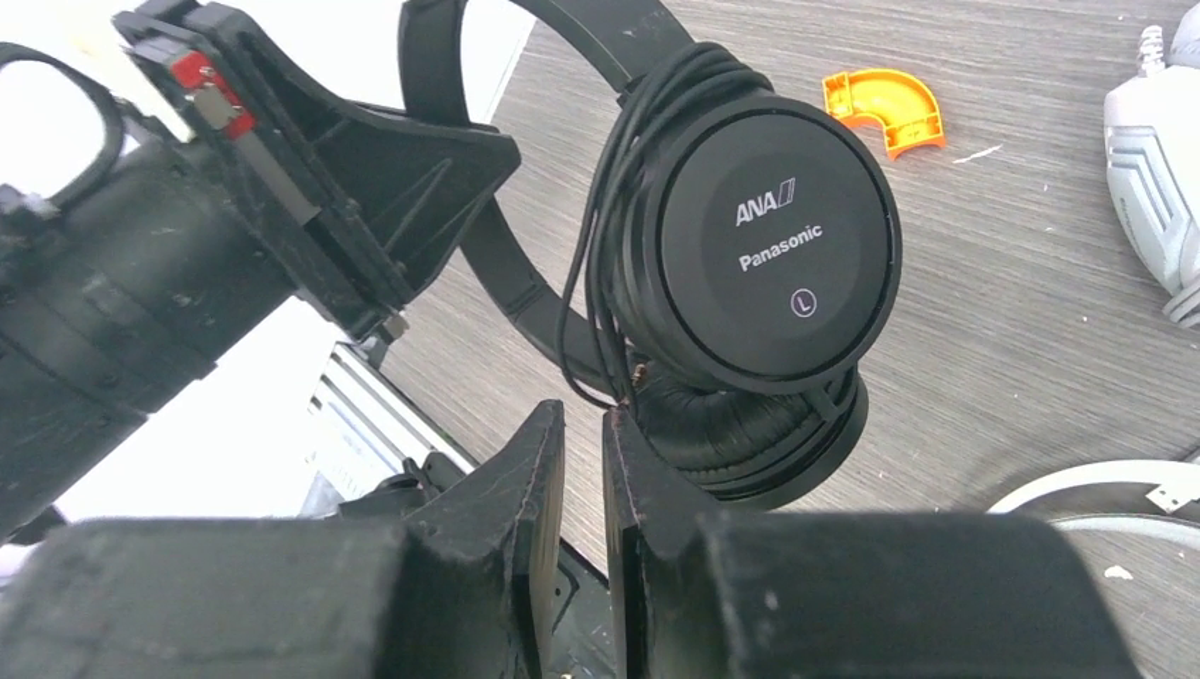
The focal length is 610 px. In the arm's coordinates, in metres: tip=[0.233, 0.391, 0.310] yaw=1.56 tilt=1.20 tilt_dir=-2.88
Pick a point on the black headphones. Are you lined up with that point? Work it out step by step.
Black headphones: at (735, 262)
Where the gripper would land if lowered straight down: (850, 468)
Error right in the image ≈ 0.041 m, after correcting for the viewing angle (in raw pixels, the point is left of the landing spot)
Error up in the image ≈ 0.032 m
Image right, in the arm's axes = (cos(yaw), sin(yaw)) = (cos(1.56), sin(1.56)) = (0.011, 1.000)
Image up, in the arm's axes = (-sin(yaw), cos(yaw)) = (-1.000, 0.011)
Move = error right × image right + error up × image up = 0.041 × (0.011, 1.000) + 0.032 × (-1.000, 0.011) = (-0.032, 0.041) m
New position = tip + move = (0.233, 0.391) + (-0.032, 0.041) = (0.201, 0.432) m
Length of the move = √((-0.032)² + 0.041²) = 0.052 m
Lined up (within 0.02 m)? 0.052 ≥ 0.02, so no
